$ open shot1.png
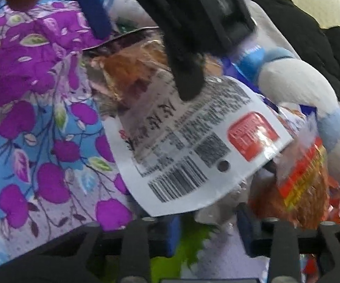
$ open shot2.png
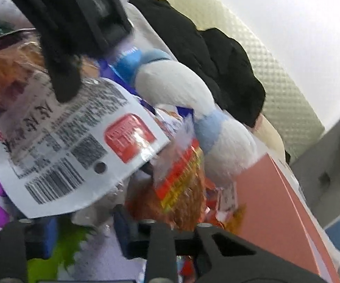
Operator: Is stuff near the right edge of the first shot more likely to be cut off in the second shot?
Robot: no
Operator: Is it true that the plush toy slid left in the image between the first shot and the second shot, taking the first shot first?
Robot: yes
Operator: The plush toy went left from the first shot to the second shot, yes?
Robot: yes
